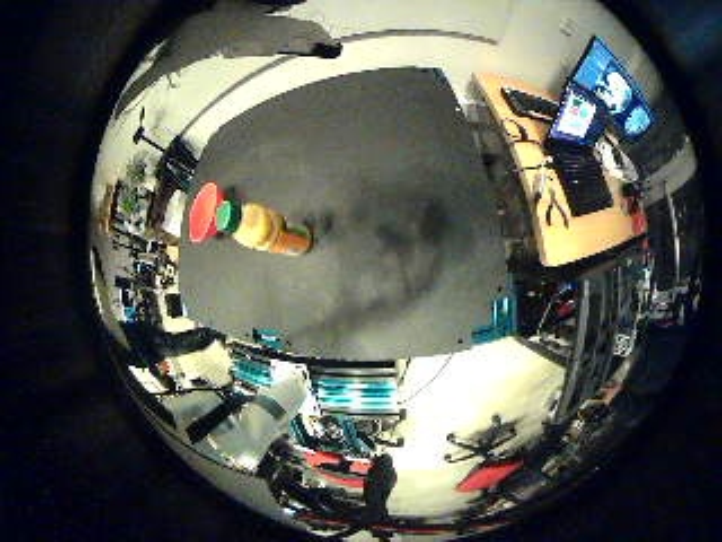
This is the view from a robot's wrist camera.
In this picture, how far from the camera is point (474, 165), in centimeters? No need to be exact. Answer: Estimated at 37 centimeters.
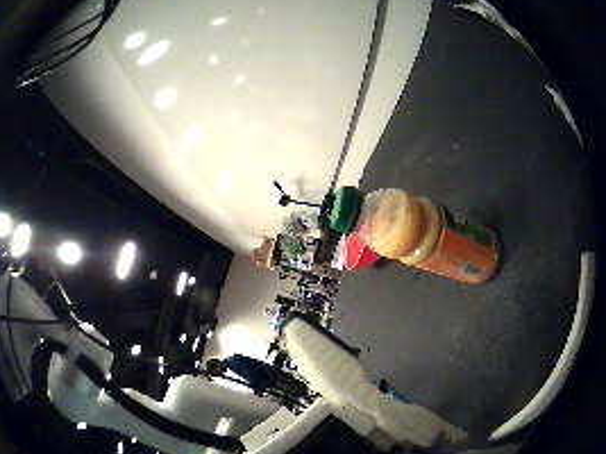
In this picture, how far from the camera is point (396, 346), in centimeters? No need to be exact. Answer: Estimated at 27 centimeters.
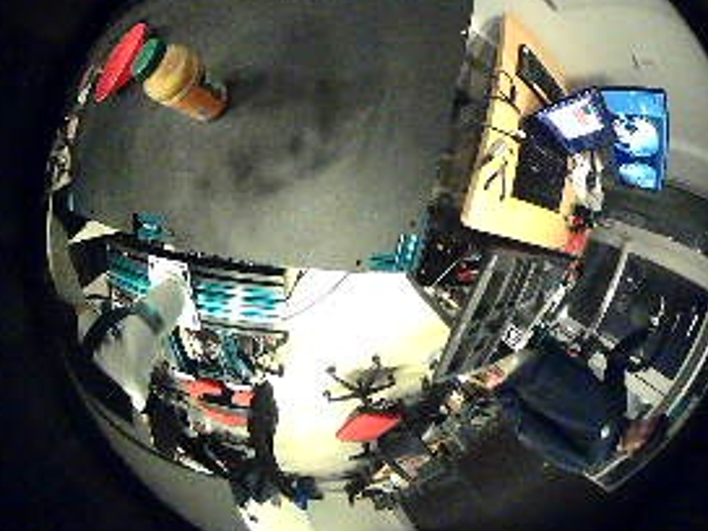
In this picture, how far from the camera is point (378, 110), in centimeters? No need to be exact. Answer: Estimated at 27 centimeters.
